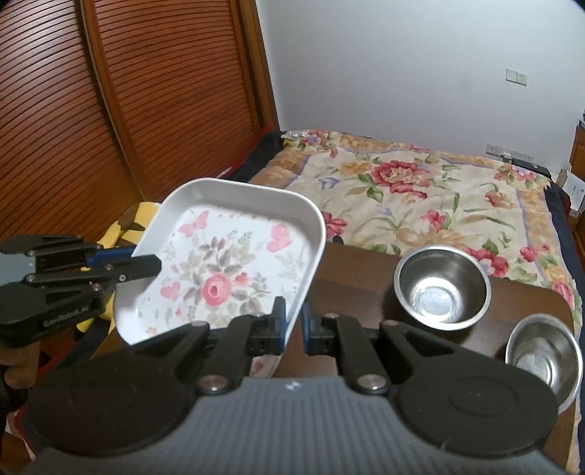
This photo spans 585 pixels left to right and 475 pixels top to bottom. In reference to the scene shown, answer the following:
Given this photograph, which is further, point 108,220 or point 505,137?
point 505,137

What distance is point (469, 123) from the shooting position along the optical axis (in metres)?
1.479

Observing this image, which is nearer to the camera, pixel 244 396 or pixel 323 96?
pixel 244 396

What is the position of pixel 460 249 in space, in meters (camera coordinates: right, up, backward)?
(0.503, -0.024, -0.711)

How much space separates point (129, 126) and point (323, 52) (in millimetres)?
1585

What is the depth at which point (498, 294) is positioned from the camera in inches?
11.64

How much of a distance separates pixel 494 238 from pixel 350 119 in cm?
155.5

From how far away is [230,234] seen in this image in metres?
0.198

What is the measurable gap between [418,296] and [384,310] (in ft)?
0.169

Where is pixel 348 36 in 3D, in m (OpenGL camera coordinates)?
(0.378, 1.434, -1.470)

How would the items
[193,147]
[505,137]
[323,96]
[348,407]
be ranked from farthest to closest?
1. [323,96]
2. [505,137]
3. [193,147]
4. [348,407]

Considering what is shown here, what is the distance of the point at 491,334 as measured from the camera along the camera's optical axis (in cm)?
25.8

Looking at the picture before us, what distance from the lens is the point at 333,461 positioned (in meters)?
0.035

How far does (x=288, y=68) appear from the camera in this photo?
1852 millimetres

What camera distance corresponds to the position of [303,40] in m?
1.624

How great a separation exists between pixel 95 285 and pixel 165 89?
35.09 inches

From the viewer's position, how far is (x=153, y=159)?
812mm
